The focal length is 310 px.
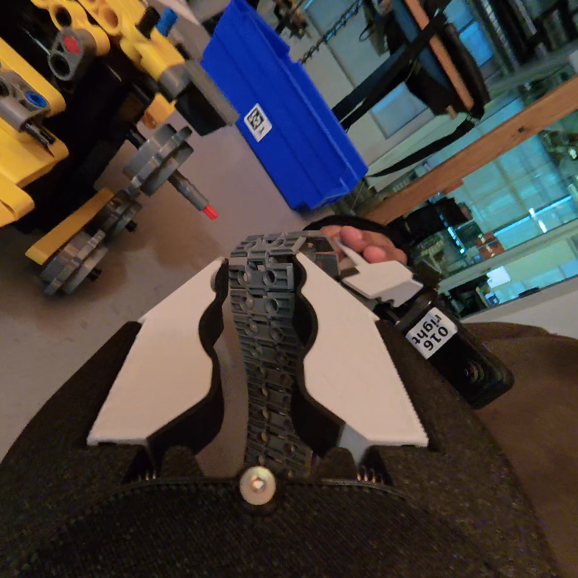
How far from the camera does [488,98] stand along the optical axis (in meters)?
1.375

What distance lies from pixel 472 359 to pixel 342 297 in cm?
19.5

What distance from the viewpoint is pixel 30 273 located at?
0.146m

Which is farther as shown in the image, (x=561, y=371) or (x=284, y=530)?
(x=561, y=371)

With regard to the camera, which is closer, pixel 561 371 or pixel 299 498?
pixel 299 498

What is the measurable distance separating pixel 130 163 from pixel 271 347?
9.8 centimetres

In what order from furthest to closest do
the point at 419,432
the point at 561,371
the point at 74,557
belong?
the point at 561,371, the point at 419,432, the point at 74,557

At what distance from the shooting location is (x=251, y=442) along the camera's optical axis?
0.156 meters

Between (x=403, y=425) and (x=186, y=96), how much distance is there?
0.140m

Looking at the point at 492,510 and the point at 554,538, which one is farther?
the point at 554,538

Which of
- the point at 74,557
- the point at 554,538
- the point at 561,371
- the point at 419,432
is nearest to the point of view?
the point at 74,557

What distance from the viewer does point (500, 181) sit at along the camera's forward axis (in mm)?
5135

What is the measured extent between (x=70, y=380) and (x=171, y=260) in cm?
16.8

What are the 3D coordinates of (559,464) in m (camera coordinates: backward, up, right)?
(-0.239, -0.126, 0.192)

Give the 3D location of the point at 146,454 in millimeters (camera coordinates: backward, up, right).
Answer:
(-59, -33, -29)

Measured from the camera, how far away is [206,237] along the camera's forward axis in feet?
0.910

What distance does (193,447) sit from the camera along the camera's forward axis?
0.227ft

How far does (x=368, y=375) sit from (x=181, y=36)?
60.0cm

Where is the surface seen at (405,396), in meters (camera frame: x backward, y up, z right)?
(-0.075, -0.025, 0.027)

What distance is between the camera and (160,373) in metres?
0.075

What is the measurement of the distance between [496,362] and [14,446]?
0.911 feet

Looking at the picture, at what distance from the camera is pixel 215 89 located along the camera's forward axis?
11.7cm

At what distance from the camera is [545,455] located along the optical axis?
24.7 centimetres
